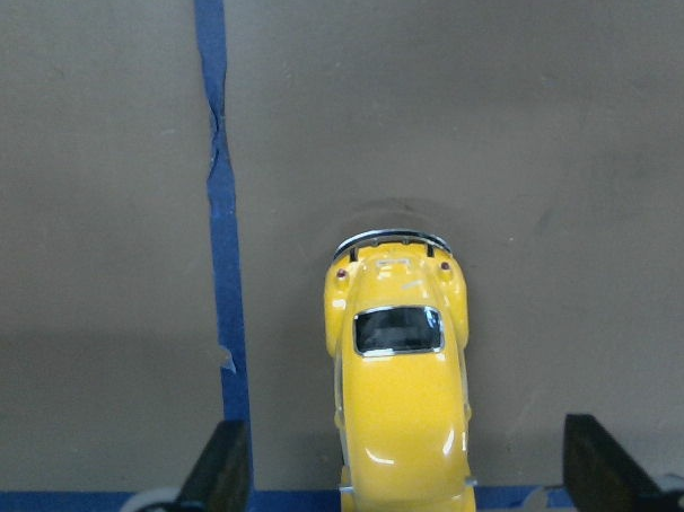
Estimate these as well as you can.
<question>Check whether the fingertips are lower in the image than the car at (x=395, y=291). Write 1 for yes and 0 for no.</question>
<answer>1.</answer>
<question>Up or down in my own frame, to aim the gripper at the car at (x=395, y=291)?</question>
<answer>Up.</answer>
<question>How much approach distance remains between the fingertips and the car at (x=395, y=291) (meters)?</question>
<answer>0.009 meters.</answer>
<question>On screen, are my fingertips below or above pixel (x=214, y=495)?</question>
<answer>Above.</answer>
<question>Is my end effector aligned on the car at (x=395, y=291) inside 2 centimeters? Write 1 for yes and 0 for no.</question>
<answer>0</answer>
